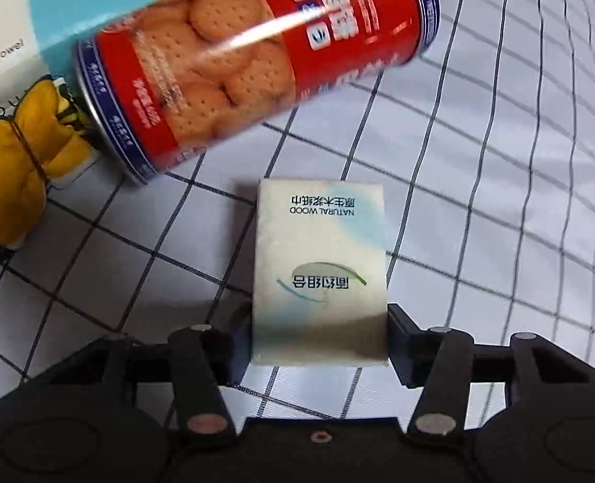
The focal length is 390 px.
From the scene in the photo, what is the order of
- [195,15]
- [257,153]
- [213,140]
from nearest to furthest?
[195,15] < [213,140] < [257,153]

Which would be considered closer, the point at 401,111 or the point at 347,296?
the point at 347,296

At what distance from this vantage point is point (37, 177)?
14.5 centimetres

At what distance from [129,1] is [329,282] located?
152mm

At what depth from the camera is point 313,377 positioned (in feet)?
0.537

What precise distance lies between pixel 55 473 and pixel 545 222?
240mm

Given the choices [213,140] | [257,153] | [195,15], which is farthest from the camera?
[257,153]

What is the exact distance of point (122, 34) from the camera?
0.388 feet

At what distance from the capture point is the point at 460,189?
19.2cm

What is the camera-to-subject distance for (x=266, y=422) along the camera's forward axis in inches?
2.62

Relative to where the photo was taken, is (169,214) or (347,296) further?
(169,214)

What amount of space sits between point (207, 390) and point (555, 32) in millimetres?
326

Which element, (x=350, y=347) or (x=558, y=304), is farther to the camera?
(x=558, y=304)

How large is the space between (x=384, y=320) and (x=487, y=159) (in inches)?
4.80

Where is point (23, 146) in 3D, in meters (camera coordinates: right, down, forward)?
(-0.118, -0.038, 0.133)

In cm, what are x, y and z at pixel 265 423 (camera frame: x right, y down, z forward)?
(-0.6, 3.3, 6.6)

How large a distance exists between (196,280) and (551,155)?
0.217 m

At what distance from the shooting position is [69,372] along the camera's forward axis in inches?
3.16

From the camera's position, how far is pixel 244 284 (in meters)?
0.170

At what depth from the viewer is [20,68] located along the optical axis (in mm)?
130

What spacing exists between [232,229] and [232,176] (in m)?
0.025

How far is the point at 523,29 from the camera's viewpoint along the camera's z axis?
0.214 meters

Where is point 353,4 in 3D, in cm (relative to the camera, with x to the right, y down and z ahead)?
(2.1, -9.3, 13.2)
